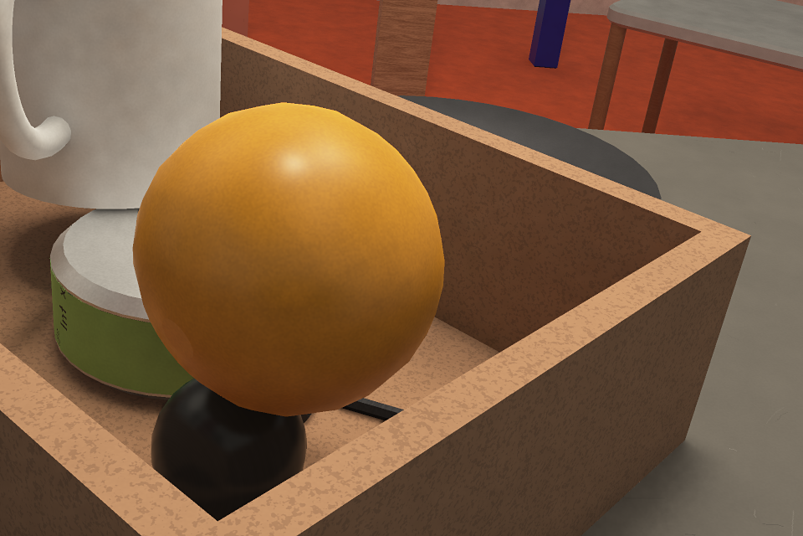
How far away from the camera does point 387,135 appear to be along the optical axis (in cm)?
35.0

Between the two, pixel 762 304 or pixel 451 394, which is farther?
pixel 762 304

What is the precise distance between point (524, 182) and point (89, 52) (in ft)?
0.476

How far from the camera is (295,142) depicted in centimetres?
20.2

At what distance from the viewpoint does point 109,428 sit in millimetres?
282

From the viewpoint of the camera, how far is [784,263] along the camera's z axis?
44.8 cm

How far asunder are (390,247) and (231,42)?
220mm

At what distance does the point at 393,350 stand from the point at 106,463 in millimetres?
69

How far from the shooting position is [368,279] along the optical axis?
198 millimetres

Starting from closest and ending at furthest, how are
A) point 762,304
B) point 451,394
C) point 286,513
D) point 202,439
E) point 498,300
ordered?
point 286,513, point 451,394, point 202,439, point 498,300, point 762,304

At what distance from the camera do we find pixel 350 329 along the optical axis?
7.85 inches

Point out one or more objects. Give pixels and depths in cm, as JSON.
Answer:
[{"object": "ball", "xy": [224, 449], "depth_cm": 23.2}]

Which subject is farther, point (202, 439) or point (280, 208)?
point (202, 439)

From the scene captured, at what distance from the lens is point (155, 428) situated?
0.799 ft

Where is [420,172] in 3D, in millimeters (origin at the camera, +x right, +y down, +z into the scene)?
(7, -34, 345)

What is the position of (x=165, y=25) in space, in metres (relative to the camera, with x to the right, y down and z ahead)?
(-0.076, -0.078, 0.311)

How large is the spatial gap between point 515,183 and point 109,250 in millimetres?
132

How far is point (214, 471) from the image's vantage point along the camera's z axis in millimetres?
232
